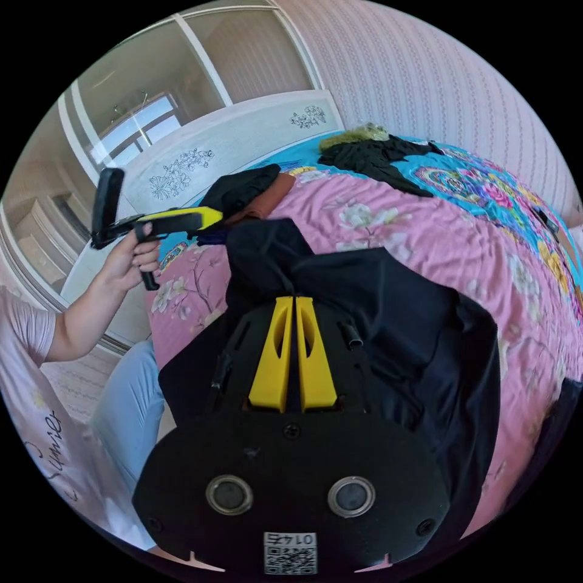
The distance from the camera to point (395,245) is 289 mm.
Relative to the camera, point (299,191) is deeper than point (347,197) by 91 mm.
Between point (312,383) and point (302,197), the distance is 546 mm.
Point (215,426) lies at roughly 44 mm from the camera.
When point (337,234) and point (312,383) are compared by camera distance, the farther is point (337,234).
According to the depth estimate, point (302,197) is 482 mm from the camera.
